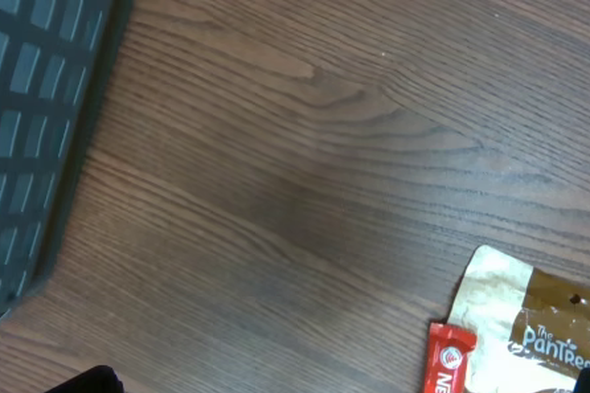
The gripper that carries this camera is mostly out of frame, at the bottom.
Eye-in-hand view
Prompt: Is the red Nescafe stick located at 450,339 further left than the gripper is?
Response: nope

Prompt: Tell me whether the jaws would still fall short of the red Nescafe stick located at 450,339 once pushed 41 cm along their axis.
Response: nope

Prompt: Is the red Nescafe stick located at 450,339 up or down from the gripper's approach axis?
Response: down

